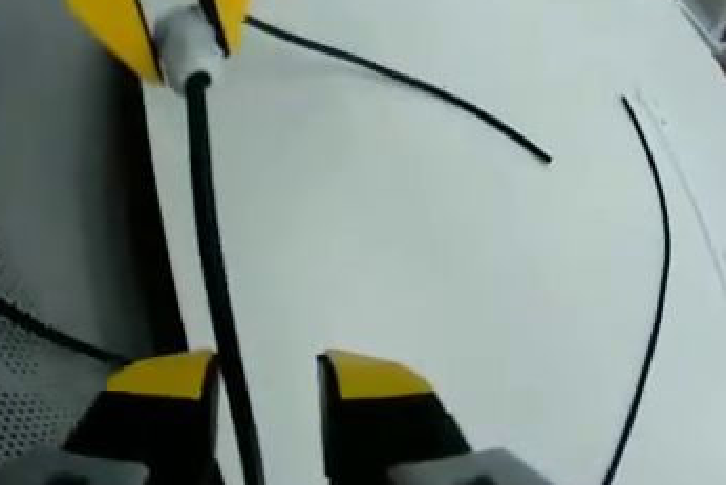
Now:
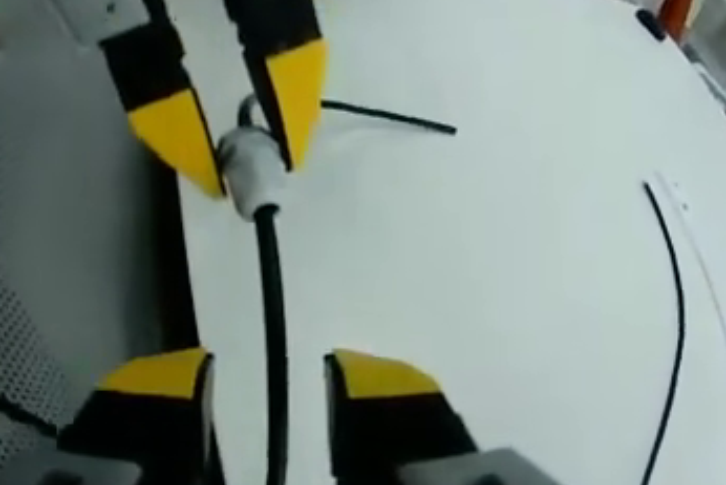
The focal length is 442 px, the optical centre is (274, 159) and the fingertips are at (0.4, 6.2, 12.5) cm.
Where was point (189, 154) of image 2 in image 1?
[125, 33]
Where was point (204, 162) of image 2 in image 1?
[138, 41]
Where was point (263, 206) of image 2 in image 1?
[193, 76]
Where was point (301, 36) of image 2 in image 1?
out of view
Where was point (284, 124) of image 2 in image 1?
[215, 2]
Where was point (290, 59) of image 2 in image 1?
out of view
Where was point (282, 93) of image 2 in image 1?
out of view
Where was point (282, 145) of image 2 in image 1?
[216, 27]
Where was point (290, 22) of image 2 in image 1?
out of view
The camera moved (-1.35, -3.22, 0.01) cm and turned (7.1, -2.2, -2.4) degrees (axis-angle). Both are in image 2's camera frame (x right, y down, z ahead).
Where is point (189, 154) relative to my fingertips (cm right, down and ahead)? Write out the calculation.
In image 1: (125, 33)
Lens distortion: too large to triangulate
Depth by eye ~ 14.2 cm
Right of the camera = (x - centre x) * depth / focal length = (189 - 274) * 14.2 / 442 = -2.7 cm
Down from the camera = (y - centre y) * depth / focal length = (154 - 159) * 14.2 / 442 = -0.2 cm
Offset = (right, down, depth) - fingertips = (-2.7, -0.2, 14.2) - (0.4, 6.2, 12.5) = (-3.1, -6.4, 1.7) cm
If I closed now, would that point be between the fingertips? no
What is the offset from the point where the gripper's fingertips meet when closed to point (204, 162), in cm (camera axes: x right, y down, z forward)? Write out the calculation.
In image 1: (138, 41)
Lens distortion: too large to triangulate
Depth by eye ~ 14.6 cm
Right of the camera = (x - centre x) * depth / focal length = (204 - 274) * 14.6 / 442 = -2.3 cm
Down from the camera = (y - centre y) * depth / focal length = (162 - 159) * 14.6 / 442 = 0.1 cm
Offset = (right, down, depth) - fingertips = (-2.3, 0.1, 14.6) - (0.4, 6.2, 12.5) = (-2.7, -6.1, 2.1) cm
If I closed now, would that point be between the fingertips? no
